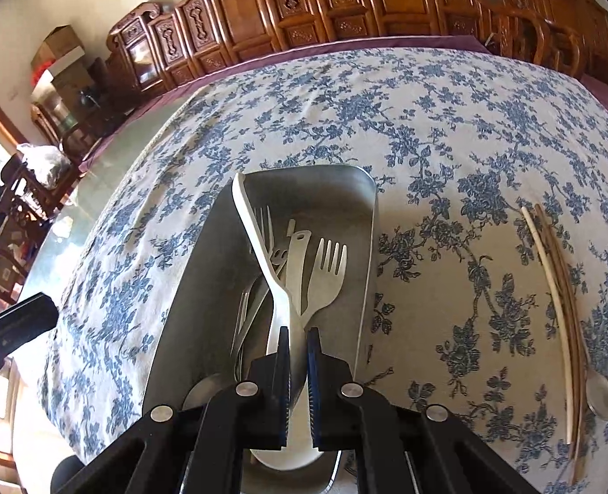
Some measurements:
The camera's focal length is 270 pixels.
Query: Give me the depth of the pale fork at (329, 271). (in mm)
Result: 187 mm or so.
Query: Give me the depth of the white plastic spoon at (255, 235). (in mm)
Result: 153 mm or so.
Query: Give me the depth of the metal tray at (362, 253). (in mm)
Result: 202 mm or so.
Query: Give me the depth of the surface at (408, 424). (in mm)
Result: 64 mm or so.
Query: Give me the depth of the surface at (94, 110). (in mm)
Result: 1159 mm or so.
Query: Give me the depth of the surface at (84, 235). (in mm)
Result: 389 mm or so.
